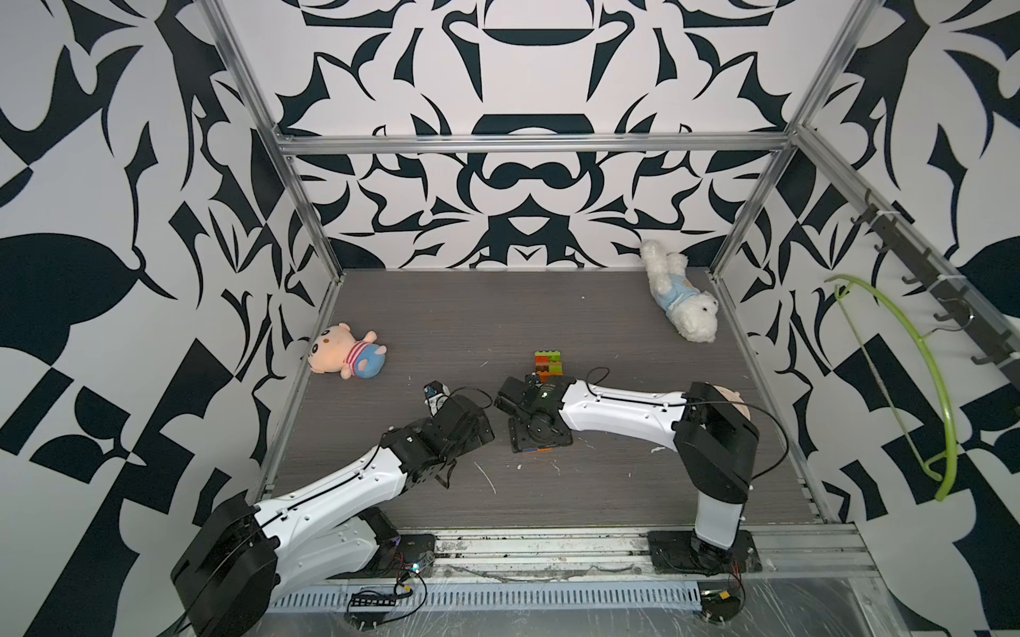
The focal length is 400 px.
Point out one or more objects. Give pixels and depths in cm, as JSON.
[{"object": "white plush dog blue shirt", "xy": [693, 310], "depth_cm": 102.0}, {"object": "pink plush pig toy", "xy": [333, 348], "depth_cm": 94.9}, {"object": "green plastic hoop", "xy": [840, 290], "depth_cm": 80.4}, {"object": "white slotted cable duct", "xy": [646, 593], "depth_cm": 72.2}]
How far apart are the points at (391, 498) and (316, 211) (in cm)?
84.8
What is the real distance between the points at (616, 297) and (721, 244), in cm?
36.1
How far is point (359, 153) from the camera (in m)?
0.980
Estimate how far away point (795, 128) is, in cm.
91.1
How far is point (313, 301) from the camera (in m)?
1.159
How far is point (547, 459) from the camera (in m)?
0.872
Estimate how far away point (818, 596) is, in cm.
71.5
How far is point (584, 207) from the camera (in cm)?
111.4
